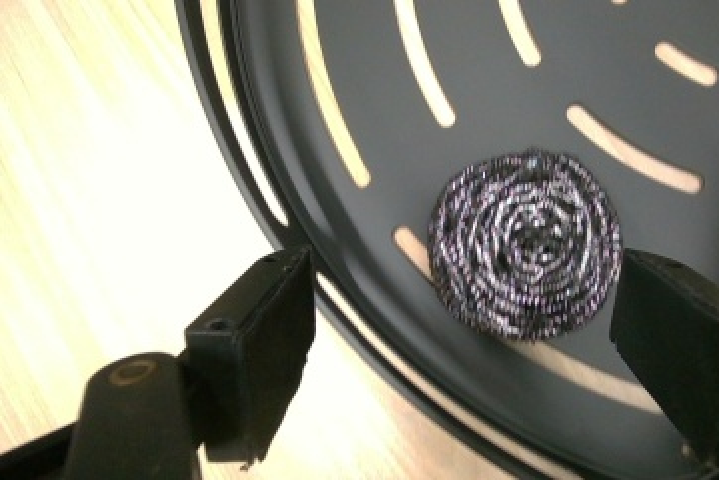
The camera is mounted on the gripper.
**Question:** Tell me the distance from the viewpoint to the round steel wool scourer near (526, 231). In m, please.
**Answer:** 0.124

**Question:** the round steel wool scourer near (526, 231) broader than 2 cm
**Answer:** Yes

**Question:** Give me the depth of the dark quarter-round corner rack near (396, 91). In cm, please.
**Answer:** 17.2

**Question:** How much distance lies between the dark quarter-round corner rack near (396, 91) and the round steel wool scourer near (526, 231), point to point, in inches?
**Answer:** 3.3

